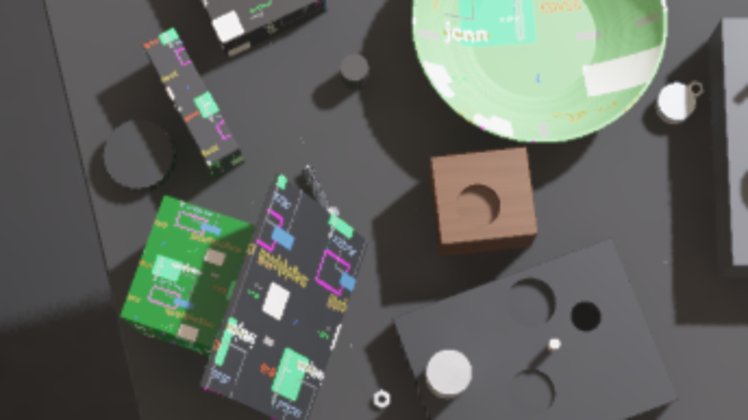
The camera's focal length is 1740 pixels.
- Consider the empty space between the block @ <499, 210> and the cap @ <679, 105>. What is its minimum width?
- Around 4.0 inches
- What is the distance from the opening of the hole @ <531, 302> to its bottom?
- Around 0.3 inches
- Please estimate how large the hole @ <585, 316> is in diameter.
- Around 0.8 inches
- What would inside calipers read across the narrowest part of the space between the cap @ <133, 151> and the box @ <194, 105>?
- Around 0.5 inches
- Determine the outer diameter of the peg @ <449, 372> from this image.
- Around 1.1 inches
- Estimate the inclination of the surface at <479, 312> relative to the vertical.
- Around 90 degrees
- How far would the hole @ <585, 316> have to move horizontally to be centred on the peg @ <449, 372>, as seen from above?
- Around 3.9 inches
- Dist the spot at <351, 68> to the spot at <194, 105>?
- Around 4.4 inches
